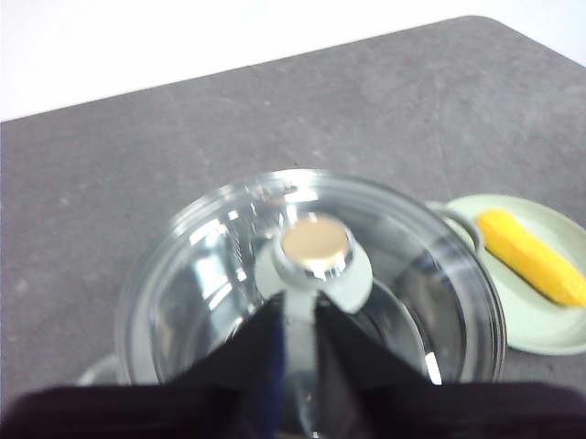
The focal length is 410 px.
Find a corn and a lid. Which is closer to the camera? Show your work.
Corn: at (527, 255), depth ≈ 42.7 cm
Lid: at (299, 232), depth ≈ 23.6 cm
Comparison: 23.6 < 42.7
Closer to the camera: lid
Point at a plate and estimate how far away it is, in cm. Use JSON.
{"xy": [542, 326], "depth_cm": 40.5}
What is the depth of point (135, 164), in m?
0.574
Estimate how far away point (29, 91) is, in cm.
61.9
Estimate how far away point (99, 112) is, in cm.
65.9
